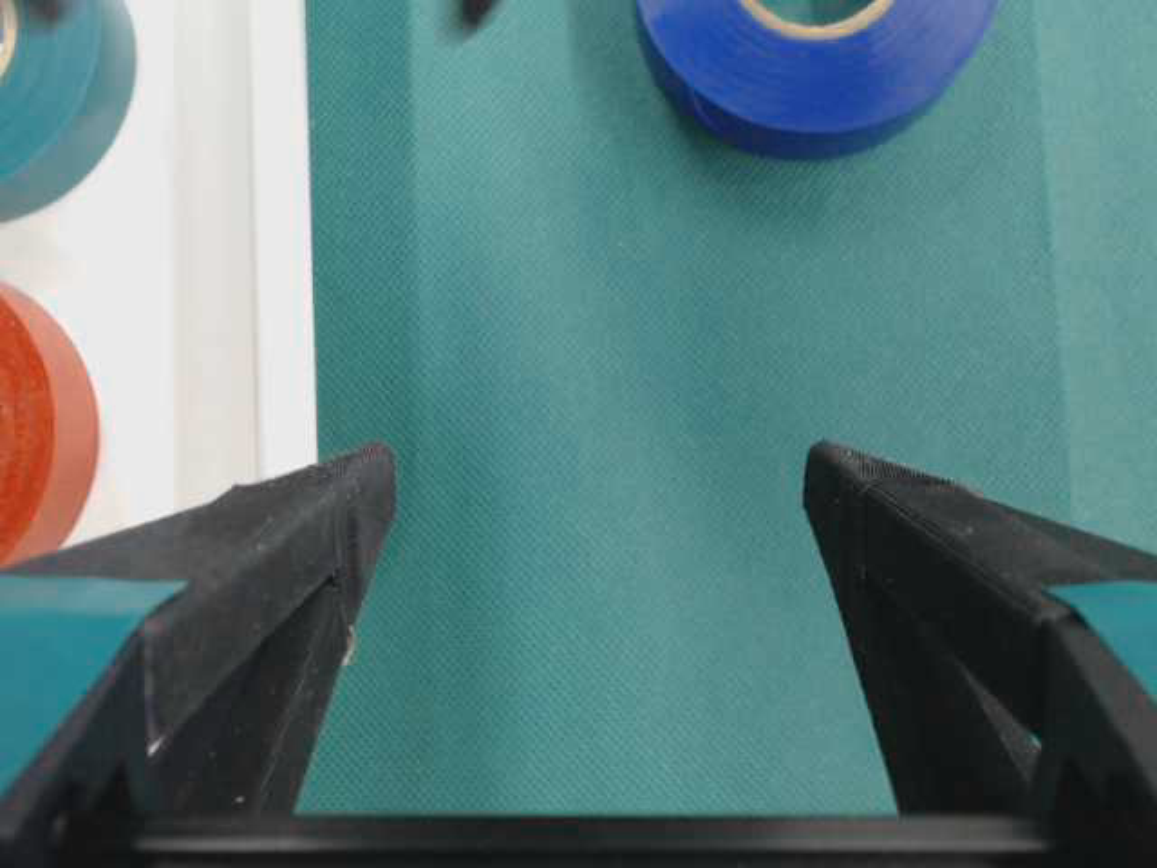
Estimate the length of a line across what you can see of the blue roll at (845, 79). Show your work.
True span: about 5.8 cm
Edges: (657, 79), (951, 79)
Apparent span = 951 - 657 = 294 px
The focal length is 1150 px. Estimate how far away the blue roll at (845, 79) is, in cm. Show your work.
Depth = focal length * true span / apparent span = 1150 * 5.8 / 294 = 22.7 cm
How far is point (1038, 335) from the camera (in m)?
0.234
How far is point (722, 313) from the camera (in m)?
0.238
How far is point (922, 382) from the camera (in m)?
0.234
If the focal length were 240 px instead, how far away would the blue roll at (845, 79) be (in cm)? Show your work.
Depth = focal length * true span / apparent span = 240 * 5.8 / 294 = 4.7 cm
